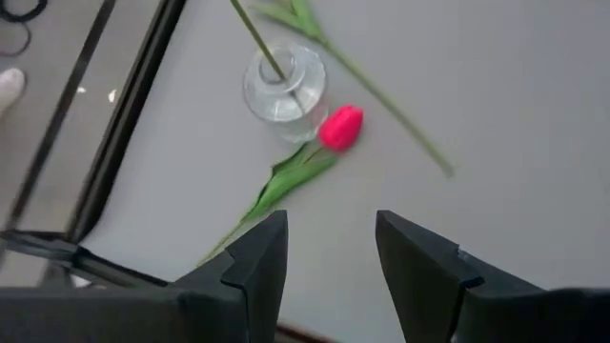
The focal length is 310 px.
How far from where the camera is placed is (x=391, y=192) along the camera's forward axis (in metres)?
0.288

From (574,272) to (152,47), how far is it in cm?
46.8

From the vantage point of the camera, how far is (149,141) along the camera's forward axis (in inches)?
13.32

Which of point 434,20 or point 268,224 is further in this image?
point 434,20

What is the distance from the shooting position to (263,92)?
0.246m

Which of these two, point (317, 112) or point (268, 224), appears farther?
point (317, 112)

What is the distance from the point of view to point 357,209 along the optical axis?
0.946ft

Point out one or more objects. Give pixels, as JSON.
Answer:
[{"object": "clear vase", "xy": [284, 85]}]

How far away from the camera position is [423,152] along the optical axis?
0.293 metres

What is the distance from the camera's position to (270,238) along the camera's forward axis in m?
0.081

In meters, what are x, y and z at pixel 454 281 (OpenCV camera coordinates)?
(0.030, 0.022, 0.063)

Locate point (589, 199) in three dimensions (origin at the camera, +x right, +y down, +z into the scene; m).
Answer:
(0.243, 0.022, 0.263)

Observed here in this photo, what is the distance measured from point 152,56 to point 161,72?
20mm

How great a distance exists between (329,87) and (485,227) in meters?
0.199

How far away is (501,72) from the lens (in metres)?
0.298

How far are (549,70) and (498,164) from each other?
10.6cm

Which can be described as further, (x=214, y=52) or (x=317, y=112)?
(x=214, y=52)

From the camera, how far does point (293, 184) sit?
0.300 metres
